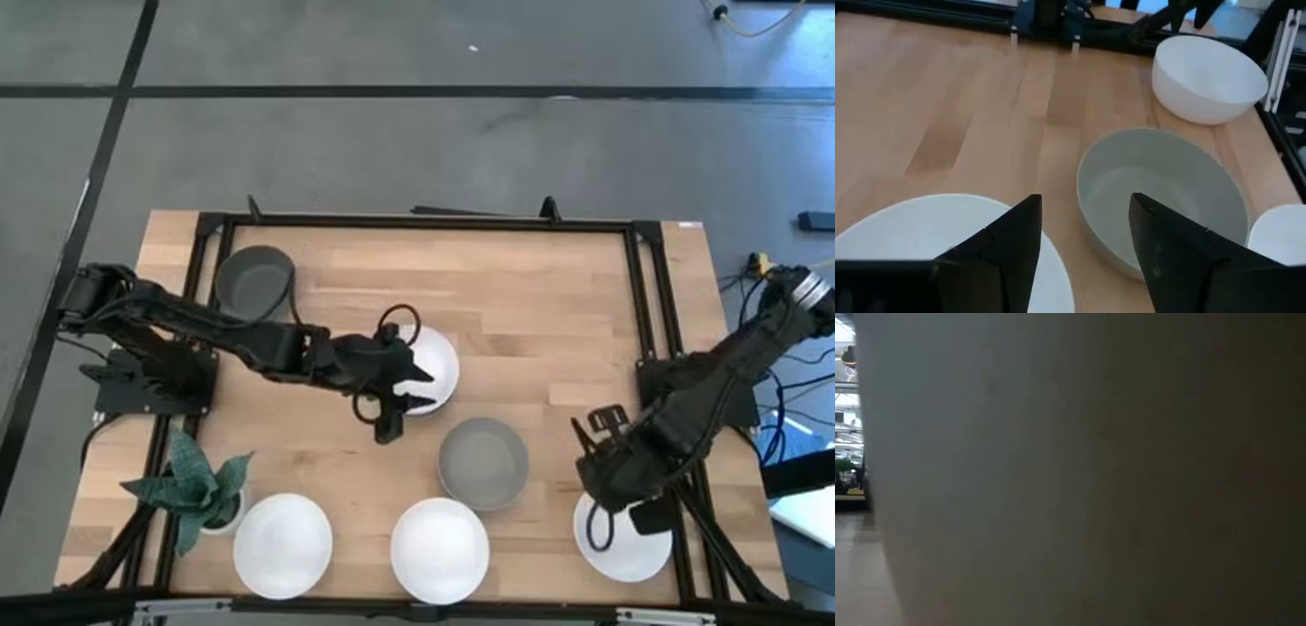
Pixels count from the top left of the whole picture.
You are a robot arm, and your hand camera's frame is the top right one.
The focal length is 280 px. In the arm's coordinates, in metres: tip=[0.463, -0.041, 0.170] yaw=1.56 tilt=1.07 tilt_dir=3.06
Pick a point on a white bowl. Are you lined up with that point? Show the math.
White bowl: pixel (919, 239)
Spot straight below the gripper: (1056, 288)
Error right in the image: about -0.103 m
Error up in the image: about 0.037 m
Image right, in the arm's axes = (cos(yaw), sin(yaw)) = (cos(1.56), sin(1.56)) = (0.011, 1.000)
Image up, in the arm's axes = (-sin(yaw), cos(yaw)) = (-1.000, 0.011)
Move = error right * image right + error up * image up = -0.103 * (0.011, 1.000) + 0.037 * (-1.000, 0.011) = (-0.038, -0.103) m
Target = tip + move = (0.463, -0.041) + (-0.038, -0.103) = (0.425, -0.144) m
Length of the move = sqrt((-0.038)^2 + (-0.103)^2) = 0.110 m
Lined up (within 0.02 m)? 0.110 >= 0.02, so no
